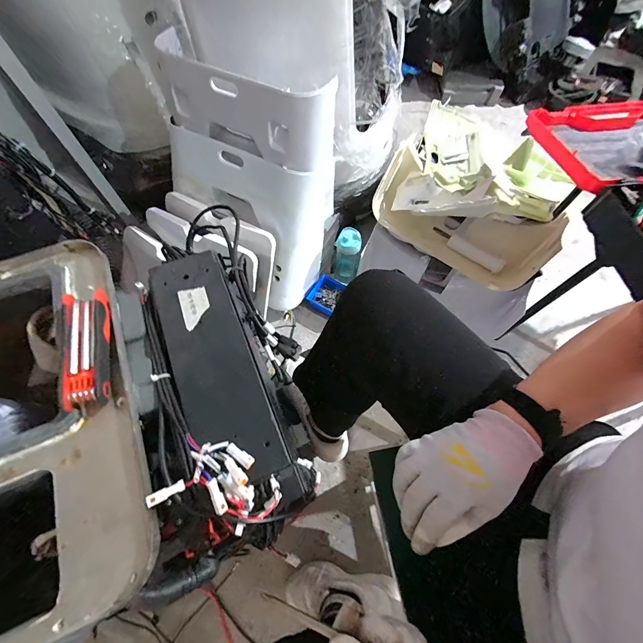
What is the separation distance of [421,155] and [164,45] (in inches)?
26.50

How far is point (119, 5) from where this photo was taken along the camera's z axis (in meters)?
0.769

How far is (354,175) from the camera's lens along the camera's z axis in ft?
3.176

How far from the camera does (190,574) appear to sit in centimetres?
28.2

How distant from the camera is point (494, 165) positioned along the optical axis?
1.028 m

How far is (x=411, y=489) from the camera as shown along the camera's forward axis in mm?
295

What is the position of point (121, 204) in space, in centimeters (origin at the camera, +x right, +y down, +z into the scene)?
(-63.2, -36.8, 97.4)

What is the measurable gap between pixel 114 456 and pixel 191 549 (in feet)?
0.373

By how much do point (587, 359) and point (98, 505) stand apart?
1.622 feet

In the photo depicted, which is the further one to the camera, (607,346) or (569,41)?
(569,41)

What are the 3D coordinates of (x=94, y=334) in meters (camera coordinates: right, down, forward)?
(-0.229, 0.013, 0.311)

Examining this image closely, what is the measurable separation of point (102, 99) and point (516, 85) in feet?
5.660

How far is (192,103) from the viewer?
0.708 m

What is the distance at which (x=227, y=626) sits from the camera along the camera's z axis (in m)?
0.676

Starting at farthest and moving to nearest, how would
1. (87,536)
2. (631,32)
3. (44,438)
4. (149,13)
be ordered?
1. (631,32)
2. (149,13)
3. (44,438)
4. (87,536)

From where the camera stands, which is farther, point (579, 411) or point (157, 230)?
point (157, 230)

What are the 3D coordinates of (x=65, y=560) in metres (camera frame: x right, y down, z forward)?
(-0.208, 0.194, 0.250)

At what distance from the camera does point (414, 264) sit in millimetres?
970

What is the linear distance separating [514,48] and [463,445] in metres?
1.813

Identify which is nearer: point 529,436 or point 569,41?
point 529,436

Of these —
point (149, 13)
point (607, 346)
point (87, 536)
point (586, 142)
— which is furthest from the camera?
point (149, 13)

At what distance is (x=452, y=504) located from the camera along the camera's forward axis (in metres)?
0.271

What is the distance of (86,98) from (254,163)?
612 mm
